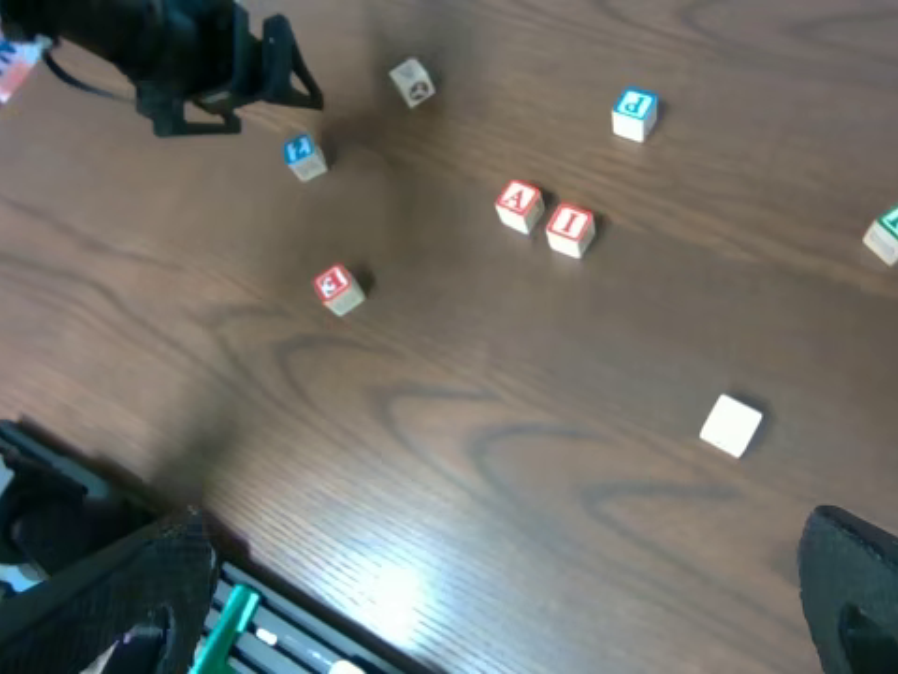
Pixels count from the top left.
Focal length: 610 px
Does the pale block at pixel 728,431 have a width larger than 2 cm? (Y/N) Y
Camera-to-pale block at pixel 728,431 range? (Unit: centimetres) Round it. The pale block at pixel 728,431 sits about 42 cm away.
